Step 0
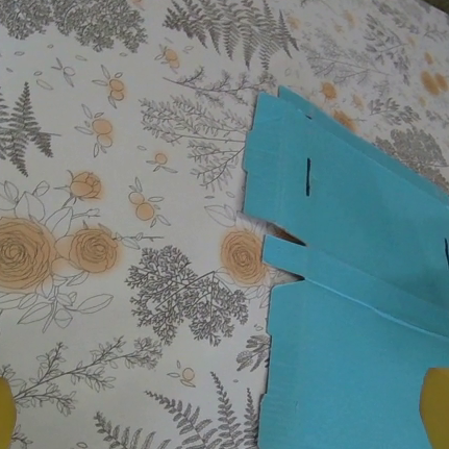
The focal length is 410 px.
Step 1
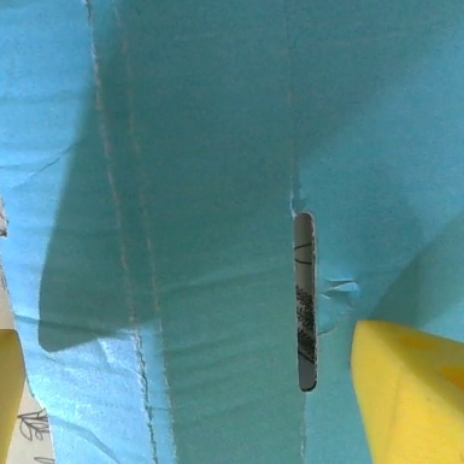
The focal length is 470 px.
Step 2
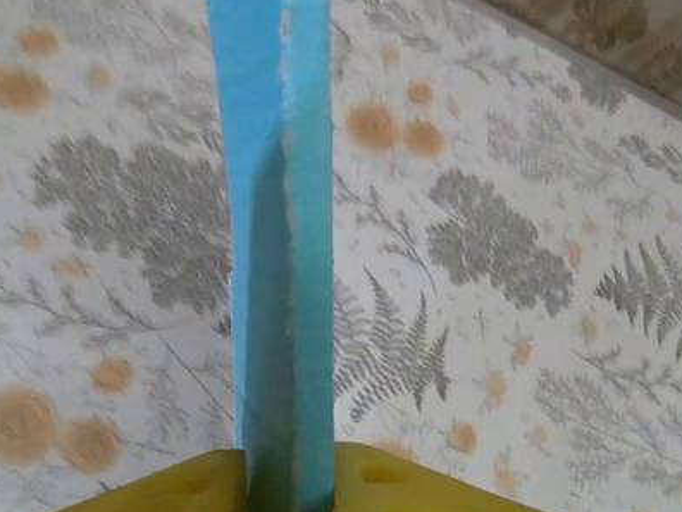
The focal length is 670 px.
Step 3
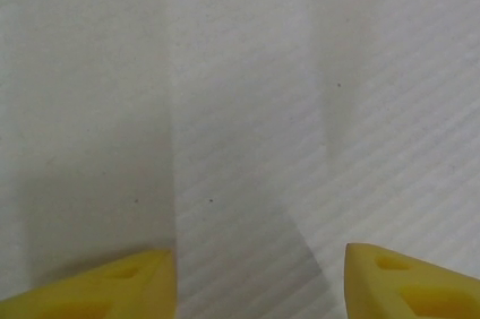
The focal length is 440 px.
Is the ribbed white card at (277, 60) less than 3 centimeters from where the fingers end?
Nope
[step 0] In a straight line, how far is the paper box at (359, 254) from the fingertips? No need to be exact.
Roughly 29 centimeters
